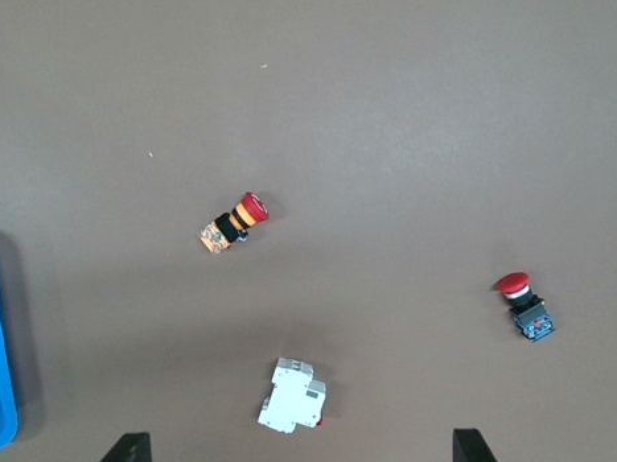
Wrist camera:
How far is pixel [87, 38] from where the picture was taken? 23.7 inches
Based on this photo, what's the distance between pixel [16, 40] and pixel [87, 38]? 3.2 inches
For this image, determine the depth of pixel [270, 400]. 23.3 inches
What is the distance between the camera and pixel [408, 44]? 23.1 inches
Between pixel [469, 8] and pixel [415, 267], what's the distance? 11.9 inches
